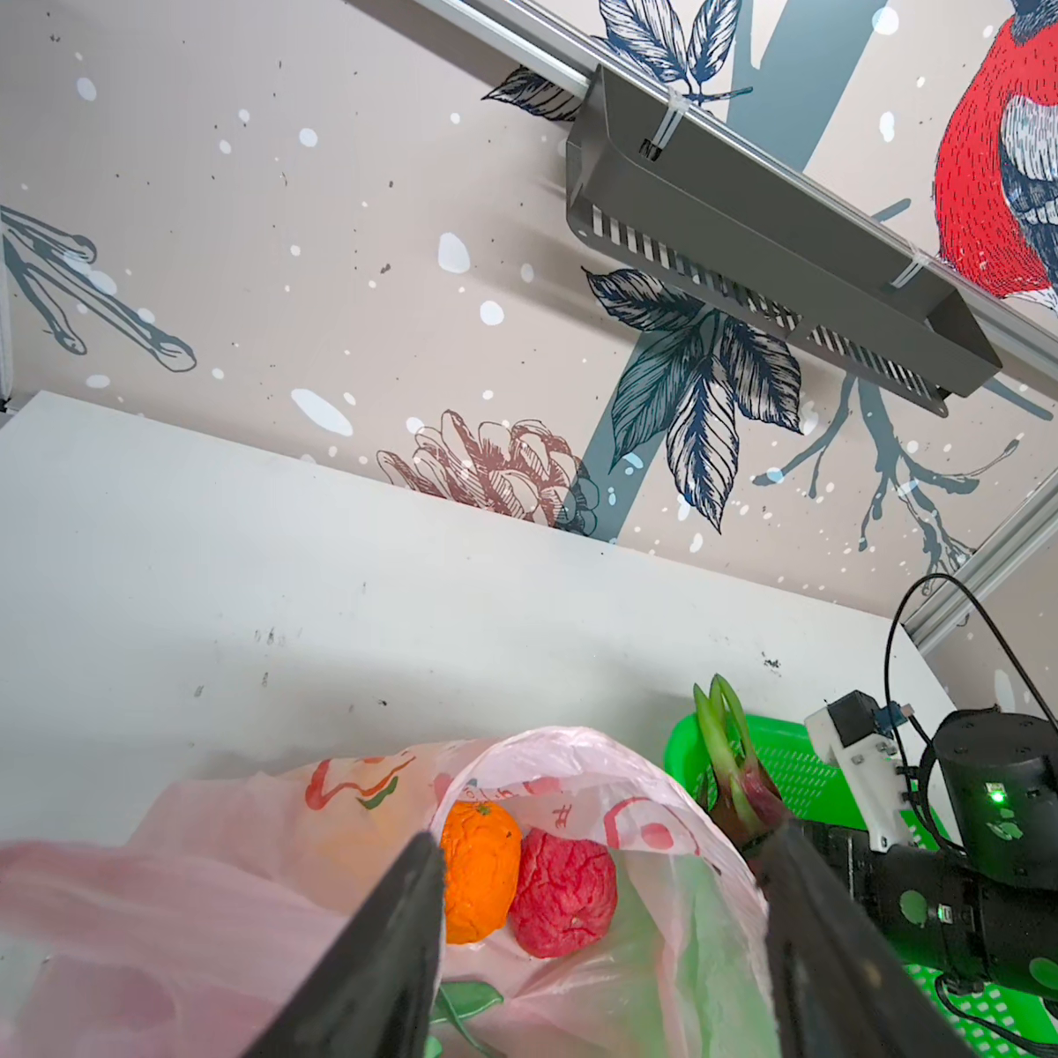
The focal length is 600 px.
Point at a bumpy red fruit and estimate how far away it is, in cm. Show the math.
Pixel: (566, 879)
Edges: (517, 889), (616, 908)
Span in the image = √((616 - 517)² + (908 - 889)²) = 101 px
Physical span ≈ 6.4 cm
Depth = focal length × physical span / span in the image = 600 × 6.4 / 101 = 38.0 cm
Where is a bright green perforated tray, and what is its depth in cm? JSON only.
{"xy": [808, 780], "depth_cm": 52.5}
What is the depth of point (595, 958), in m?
0.372
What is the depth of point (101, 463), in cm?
50.5
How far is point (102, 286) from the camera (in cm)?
50.8
